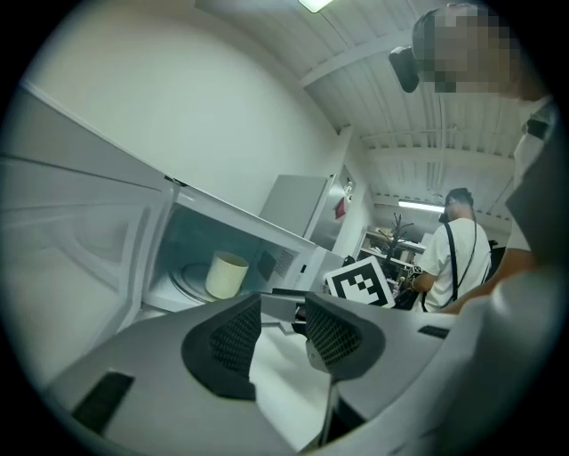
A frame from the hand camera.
Where in the image do you see a round turntable, and how far from the camera (in mm)? (191,281), 280 mm
please estimate depth for point (399,273)
(Unit: mm) 2211 mm
